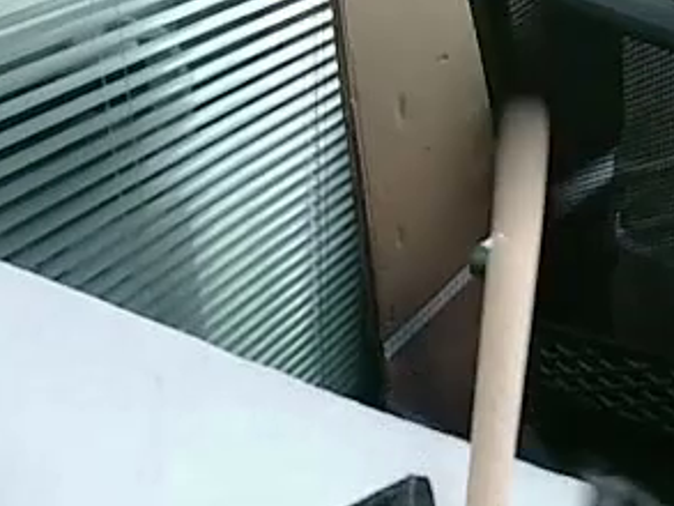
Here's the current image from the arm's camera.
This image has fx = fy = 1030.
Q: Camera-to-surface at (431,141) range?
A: Approx. 133 centimetres
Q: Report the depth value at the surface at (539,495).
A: Approx. 47 centimetres
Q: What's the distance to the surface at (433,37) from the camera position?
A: Approx. 128 centimetres
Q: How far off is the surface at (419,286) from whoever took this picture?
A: Approx. 140 centimetres
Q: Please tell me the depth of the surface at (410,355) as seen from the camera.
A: Approx. 138 centimetres
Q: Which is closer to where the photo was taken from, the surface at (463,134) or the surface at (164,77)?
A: The surface at (164,77)
